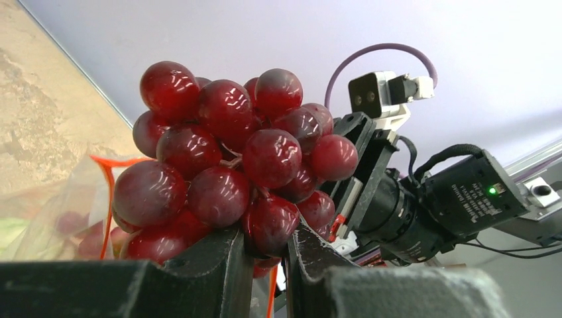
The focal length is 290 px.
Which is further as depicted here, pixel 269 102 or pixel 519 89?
pixel 519 89

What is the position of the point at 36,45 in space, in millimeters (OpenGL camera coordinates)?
(-409, 189, -465)

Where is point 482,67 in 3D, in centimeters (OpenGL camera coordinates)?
(39.5, 18.6, -56.6)

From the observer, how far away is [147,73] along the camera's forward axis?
0.11 metres

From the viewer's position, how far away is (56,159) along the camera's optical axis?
1.268ft

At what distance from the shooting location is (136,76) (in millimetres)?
588

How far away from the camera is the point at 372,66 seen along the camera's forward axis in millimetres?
570

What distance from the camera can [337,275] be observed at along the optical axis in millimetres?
32

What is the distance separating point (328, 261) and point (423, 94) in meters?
0.22

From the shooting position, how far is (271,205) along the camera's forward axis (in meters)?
0.10

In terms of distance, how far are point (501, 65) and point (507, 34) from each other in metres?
0.06

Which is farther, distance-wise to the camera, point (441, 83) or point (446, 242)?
point (441, 83)

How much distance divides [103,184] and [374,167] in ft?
1.34

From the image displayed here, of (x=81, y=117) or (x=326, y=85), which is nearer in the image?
(x=81, y=117)

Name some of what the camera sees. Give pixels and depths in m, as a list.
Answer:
- grapes (225, 159): 0.120 m

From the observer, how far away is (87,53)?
22.46 inches

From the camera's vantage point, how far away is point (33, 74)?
43.1 centimetres

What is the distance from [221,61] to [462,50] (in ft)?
1.56
